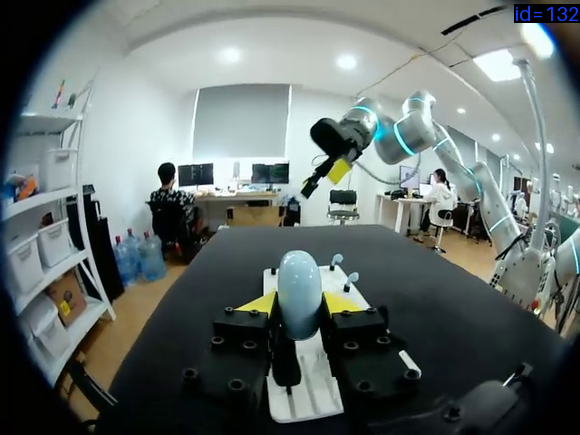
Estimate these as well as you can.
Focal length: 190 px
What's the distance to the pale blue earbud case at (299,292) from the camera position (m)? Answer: 0.096 m
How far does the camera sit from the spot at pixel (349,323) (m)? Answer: 0.073 m
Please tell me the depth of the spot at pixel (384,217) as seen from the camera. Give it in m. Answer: 2.867 m
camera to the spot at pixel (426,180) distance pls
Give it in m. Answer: 3.043 m
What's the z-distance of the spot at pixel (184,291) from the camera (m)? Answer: 0.287 m
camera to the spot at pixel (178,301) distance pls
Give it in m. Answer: 0.258 m
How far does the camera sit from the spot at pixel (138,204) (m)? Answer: 1.670 m
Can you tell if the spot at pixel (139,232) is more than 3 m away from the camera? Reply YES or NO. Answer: NO
